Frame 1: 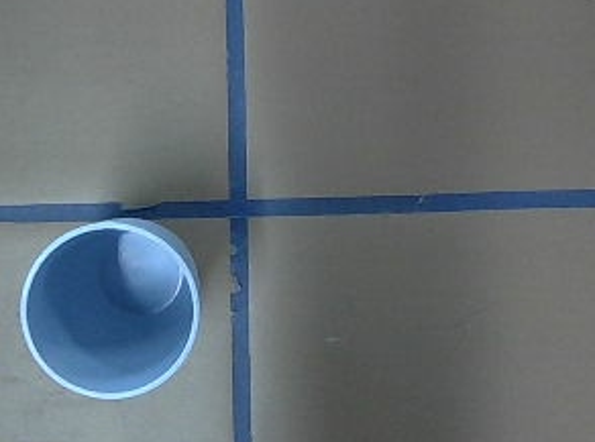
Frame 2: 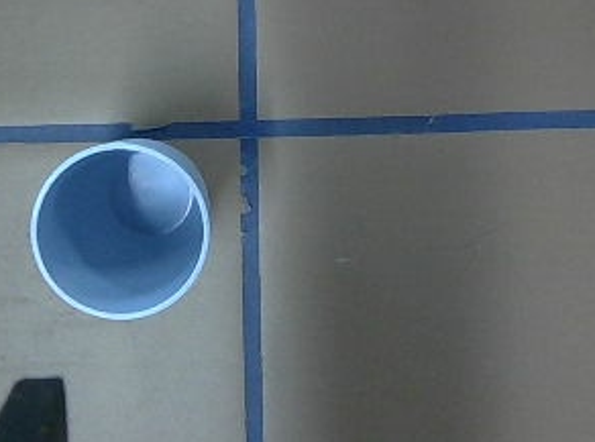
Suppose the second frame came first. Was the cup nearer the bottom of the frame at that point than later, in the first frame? no
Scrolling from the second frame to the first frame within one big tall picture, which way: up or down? up
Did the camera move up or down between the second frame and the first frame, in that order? up
